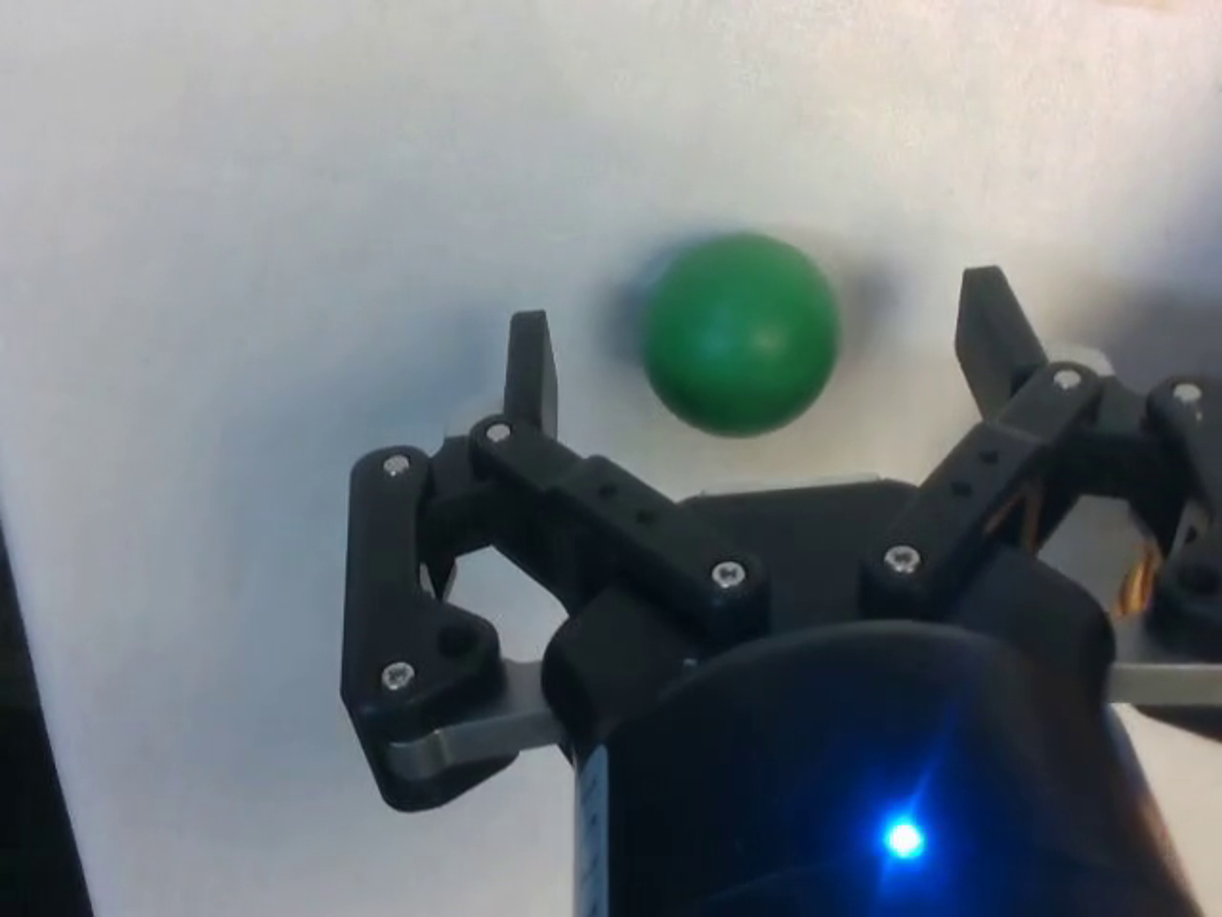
Q: Tell me how far into the scene the ball located at column 743, row 333 sits, measured from the camera. (Unit: inches) Round it. Just the number.
A: 9
Q: Could you tell me whether the ball located at column 743, row 333 would fit into a gap 0.7 inches wide? True or false?
A: False.
